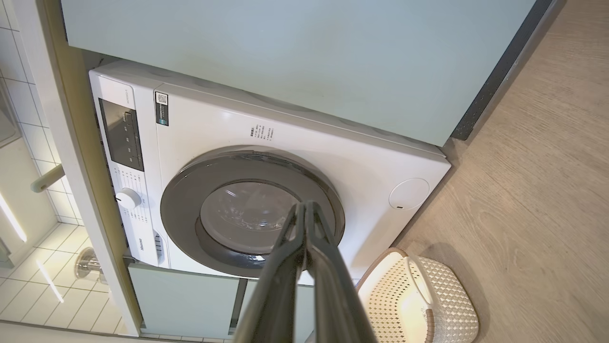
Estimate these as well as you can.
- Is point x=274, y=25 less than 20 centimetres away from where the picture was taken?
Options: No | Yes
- No
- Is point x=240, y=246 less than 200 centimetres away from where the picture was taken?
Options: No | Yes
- Yes
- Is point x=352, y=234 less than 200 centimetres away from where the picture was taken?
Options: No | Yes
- Yes
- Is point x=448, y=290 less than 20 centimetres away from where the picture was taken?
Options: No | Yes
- No
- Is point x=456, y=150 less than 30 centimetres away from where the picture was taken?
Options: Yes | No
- No
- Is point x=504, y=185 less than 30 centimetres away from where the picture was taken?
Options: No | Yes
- No
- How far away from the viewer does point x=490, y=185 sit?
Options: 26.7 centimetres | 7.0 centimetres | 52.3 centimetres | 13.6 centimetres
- 52.3 centimetres
